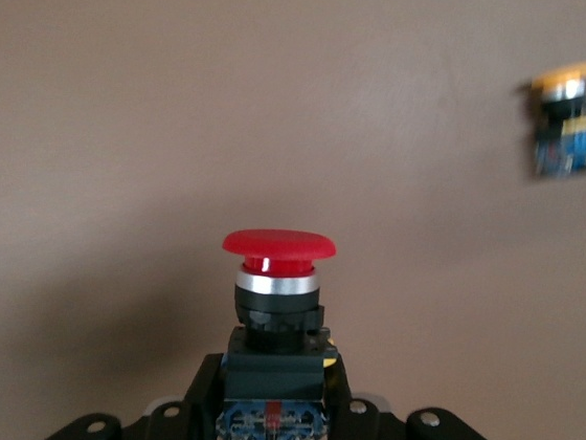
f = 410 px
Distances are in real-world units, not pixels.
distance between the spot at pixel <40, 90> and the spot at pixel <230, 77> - 5.8 in
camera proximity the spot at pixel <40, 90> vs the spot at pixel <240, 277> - the spot at pixel <240, 277>
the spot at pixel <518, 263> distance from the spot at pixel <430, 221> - 3.4 in
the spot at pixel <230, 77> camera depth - 12.4 in
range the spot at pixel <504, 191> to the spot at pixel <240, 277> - 10.9 in
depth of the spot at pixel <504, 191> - 13.0 in
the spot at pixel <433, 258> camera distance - 13.3 in
